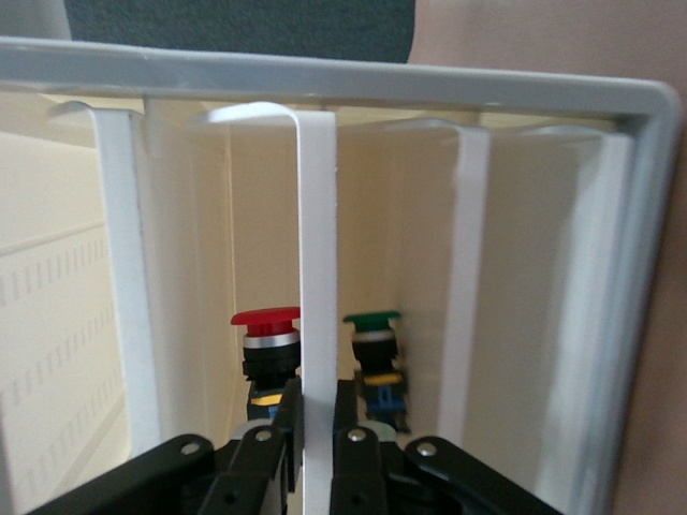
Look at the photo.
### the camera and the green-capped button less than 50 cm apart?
yes

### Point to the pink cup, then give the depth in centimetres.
The camera can't see the pink cup from here.

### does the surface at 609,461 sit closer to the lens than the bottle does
I can't find the bottle in this picture.

